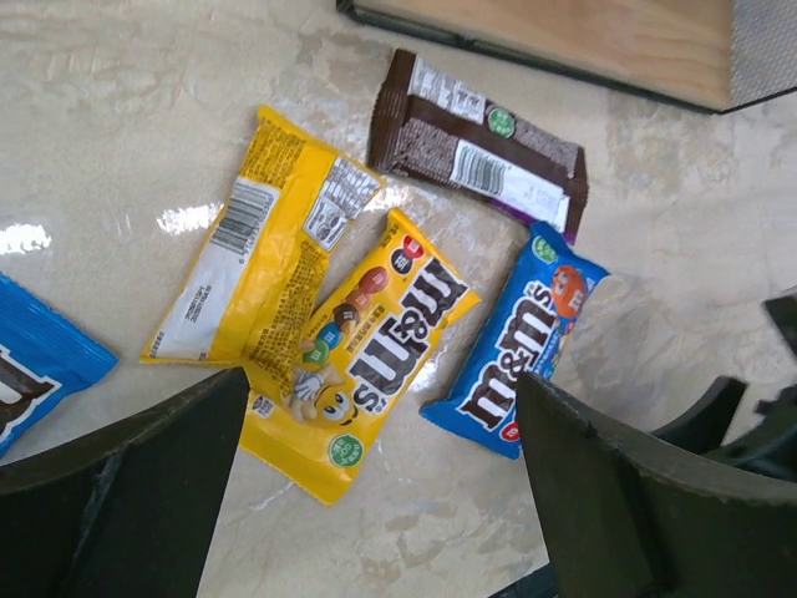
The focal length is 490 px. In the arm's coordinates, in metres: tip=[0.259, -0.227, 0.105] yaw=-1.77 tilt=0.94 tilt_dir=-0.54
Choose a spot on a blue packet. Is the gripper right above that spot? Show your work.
Blue packet: pixel (549, 285)
Where the gripper would land: (312, 360)
Offset right in the image ≈ 0.130 m
Offset up in the image ≈ 0.037 m
Image right, in the arm's axes = (cos(yaw), sin(yaw)) = (cos(-1.77), sin(-1.77)) = (-0.198, -0.980)
Image up, in the arm's axes = (-sin(yaw), cos(yaw)) = (0.980, -0.198)
Move = offset right * image right + offset up * image up = 0.130 * (-0.198, -0.980) + 0.037 * (0.980, -0.198) = (0.011, -0.135) m
New position = tip + move = (0.259, -0.227) + (0.011, -0.135) = (0.270, -0.362) m
Distance to move = sqrt(0.011^2 + (-0.135)^2) = 0.135 m
Lined up (within 0.02 m)? 0.135 >= 0.02, so no
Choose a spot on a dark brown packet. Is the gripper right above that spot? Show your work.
Dark brown packet: pixel (416, 133)
Where the gripper would land: (312, 360)
Offset right in the image ≈ 0.049 m
Offset up in the image ≈ 0.110 m
Image right, in the arm's axes = (cos(yaw), sin(yaw)) = (cos(-1.77), sin(-1.77)) = (-0.198, -0.980)
Image up, in the arm's axes = (-sin(yaw), cos(yaw)) = (0.980, -0.198)
Move = offset right * image right + offset up * image up = 0.049 * (-0.198, -0.980) + 0.110 * (0.980, -0.198) = (0.098, -0.070) m
New position = tip + move = (0.259, -0.227) + (0.098, -0.070) = (0.357, -0.297) m
Distance to move = sqrt(0.098^2 + (-0.070)^2) = 0.120 m
Lined up (within 0.02 m)? 0.120 >= 0.02, so no
